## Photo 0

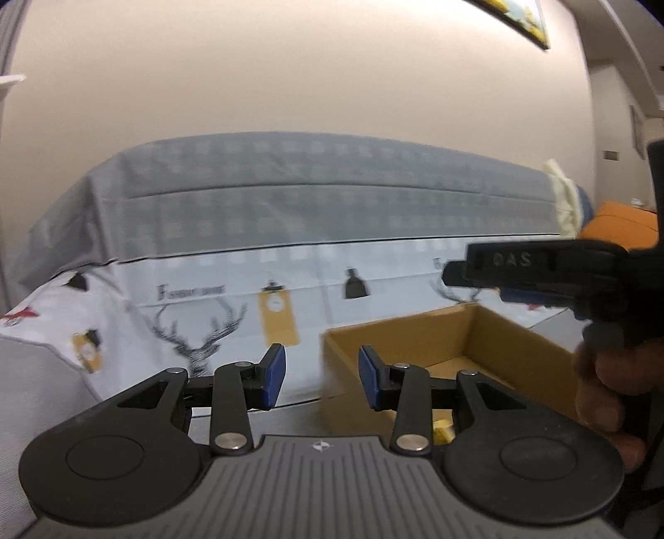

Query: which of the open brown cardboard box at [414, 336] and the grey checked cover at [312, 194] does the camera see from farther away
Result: Checking the open brown cardboard box at [414, 336] against the grey checked cover at [312, 194], the farther from the camera turns out to be the grey checked cover.
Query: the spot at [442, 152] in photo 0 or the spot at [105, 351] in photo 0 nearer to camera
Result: Of the spot at [442, 152] in photo 0 and the spot at [105, 351] in photo 0, the shallower in depth is the spot at [105, 351] in photo 0.
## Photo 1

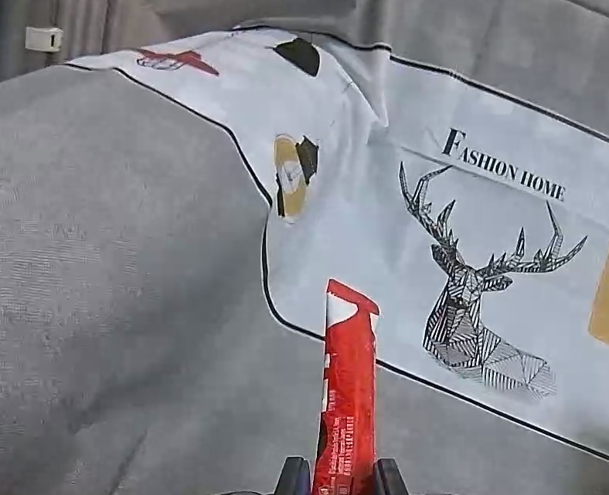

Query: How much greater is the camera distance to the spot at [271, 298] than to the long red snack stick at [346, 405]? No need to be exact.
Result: The depth gap between the long red snack stick at [346, 405] and the farther spot at [271, 298] is 271 millimetres.
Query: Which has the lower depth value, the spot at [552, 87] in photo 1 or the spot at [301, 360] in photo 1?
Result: Between the spot at [552, 87] in photo 1 and the spot at [301, 360] in photo 1, the one closer to the camera is the spot at [301, 360] in photo 1.
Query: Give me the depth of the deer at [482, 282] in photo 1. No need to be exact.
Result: The distance between the lens and the deer at [482, 282] in photo 1 is 502 millimetres.
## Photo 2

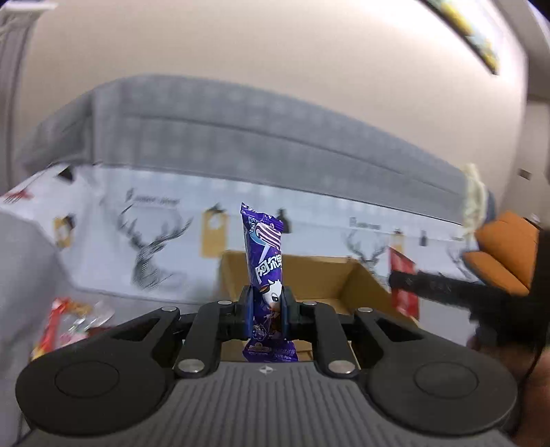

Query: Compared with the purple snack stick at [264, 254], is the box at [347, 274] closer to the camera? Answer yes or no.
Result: no
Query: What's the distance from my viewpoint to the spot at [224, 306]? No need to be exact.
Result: The spot at [224, 306] appears at a camera distance of 102 millimetres.
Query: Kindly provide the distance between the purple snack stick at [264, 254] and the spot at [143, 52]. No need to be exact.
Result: As the crow flies, the purple snack stick at [264, 254] to the spot at [143, 52] is 784 millimetres.
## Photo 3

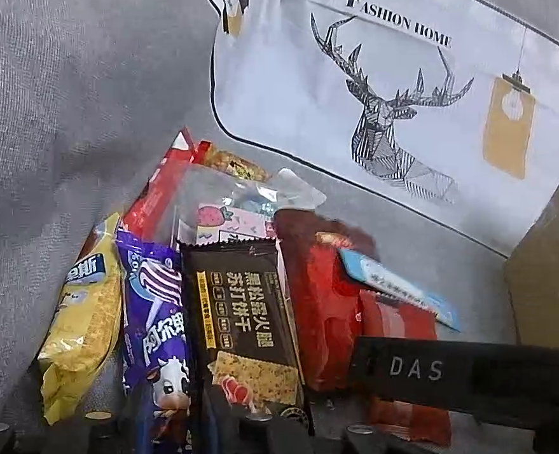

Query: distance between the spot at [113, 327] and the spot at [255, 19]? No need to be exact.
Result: The distance separating the spot at [113, 327] and the spot at [255, 19] is roughly 345 millimetres.
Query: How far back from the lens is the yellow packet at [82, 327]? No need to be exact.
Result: The estimated depth of the yellow packet at [82, 327] from the camera is 180 millimetres.
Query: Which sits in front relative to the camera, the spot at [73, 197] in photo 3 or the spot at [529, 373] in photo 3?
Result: Measured from the camera, the closer of the spot at [73, 197] in photo 3 and the spot at [529, 373] in photo 3 is the spot at [529, 373] in photo 3.
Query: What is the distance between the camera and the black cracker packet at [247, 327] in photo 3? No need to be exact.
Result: The camera sees the black cracker packet at [247, 327] in photo 3 at a depth of 206 millimetres.
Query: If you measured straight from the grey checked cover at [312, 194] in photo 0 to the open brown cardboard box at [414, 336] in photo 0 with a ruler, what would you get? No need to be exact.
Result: As the crow flies, the grey checked cover at [312, 194] in photo 0 to the open brown cardboard box at [414, 336] in photo 0 is 361 millimetres.
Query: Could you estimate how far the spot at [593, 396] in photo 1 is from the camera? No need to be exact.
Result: The spot at [593, 396] in photo 1 sits 442 millimetres from the camera.
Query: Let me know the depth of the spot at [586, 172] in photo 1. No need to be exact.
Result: Along the camera's viewing axis, the spot at [586, 172] in photo 1 is 517 millimetres out.
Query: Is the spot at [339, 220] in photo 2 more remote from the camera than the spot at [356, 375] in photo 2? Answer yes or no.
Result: yes
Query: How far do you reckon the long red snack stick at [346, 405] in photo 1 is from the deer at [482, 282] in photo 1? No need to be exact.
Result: A straight line from the long red snack stick at [346, 405] in photo 1 to the deer at [482, 282] in photo 1 would be 372 millimetres long.
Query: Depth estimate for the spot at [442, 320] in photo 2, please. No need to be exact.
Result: The spot at [442, 320] in photo 2 has a depth from the camera of 576 millimetres.
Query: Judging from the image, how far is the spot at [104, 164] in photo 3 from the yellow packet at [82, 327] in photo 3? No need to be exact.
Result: The spot at [104, 164] in photo 3 and the yellow packet at [82, 327] in photo 3 sit about 74 millimetres from each other.
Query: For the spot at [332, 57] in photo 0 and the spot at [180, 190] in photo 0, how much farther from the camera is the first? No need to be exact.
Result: Depth-wise, the spot at [332, 57] in photo 0 exceeds the spot at [180, 190] in photo 0 by 169 millimetres.
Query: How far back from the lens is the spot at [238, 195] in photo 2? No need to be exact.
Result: The camera is separated from the spot at [238, 195] in photo 2 by 623 millimetres.
